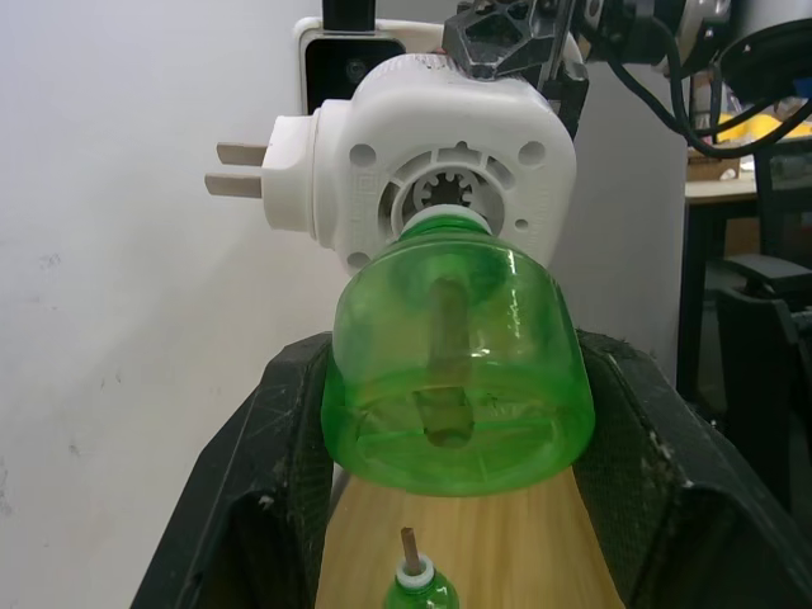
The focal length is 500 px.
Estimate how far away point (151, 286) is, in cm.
25.3
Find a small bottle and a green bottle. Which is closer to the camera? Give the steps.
Small bottle: at (421, 586), depth ≈ 25.8 cm
Green bottle: at (458, 396), depth ≈ 7.0 cm
Depths: 7.0 < 25.8
Closer: green bottle
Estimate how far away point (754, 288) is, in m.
0.882
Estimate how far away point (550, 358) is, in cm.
7.1
